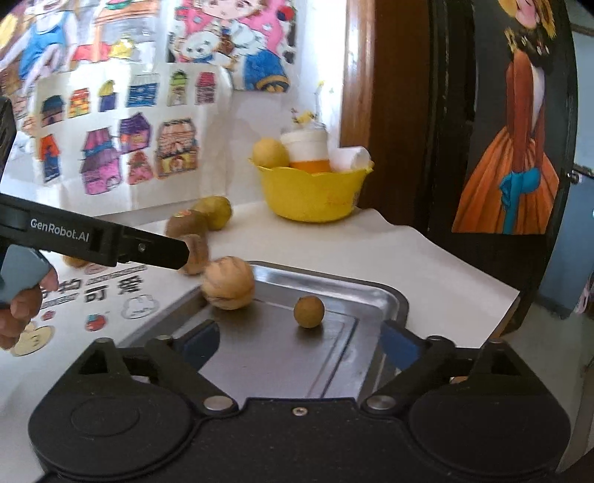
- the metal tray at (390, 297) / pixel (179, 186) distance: 0.399 metres.
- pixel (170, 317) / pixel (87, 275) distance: 0.182 metres.
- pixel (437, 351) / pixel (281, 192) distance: 0.380 metres.
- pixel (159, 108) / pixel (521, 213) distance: 1.073 metres.
